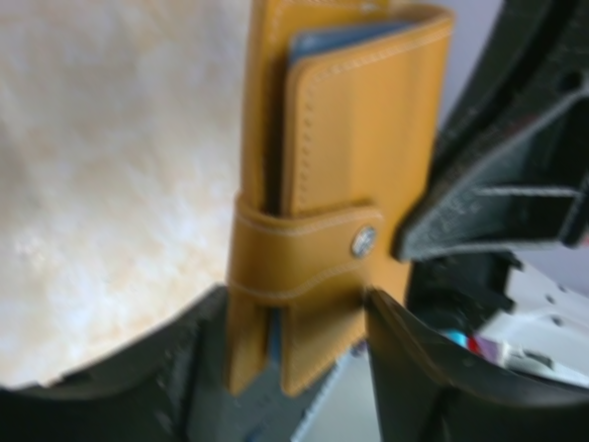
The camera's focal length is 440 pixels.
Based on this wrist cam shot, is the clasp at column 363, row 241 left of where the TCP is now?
no

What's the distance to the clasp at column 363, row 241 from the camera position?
12.7 cm

